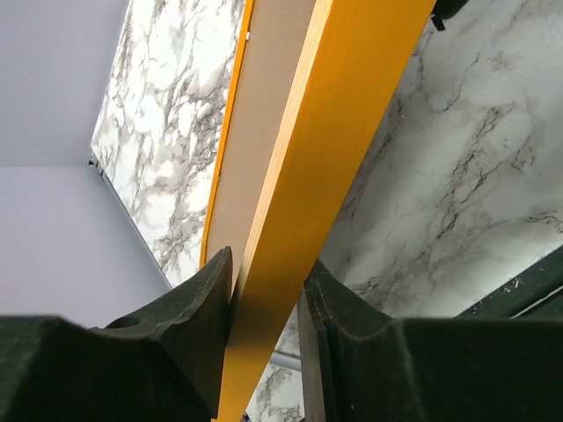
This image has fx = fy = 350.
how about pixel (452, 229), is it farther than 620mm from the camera no
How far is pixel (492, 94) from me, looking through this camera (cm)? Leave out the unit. 29.1
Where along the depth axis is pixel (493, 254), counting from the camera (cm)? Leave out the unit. 30.6
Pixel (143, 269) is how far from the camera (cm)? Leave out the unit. 69.5
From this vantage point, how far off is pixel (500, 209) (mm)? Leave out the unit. 298
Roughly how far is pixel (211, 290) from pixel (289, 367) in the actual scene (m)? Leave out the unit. 0.413
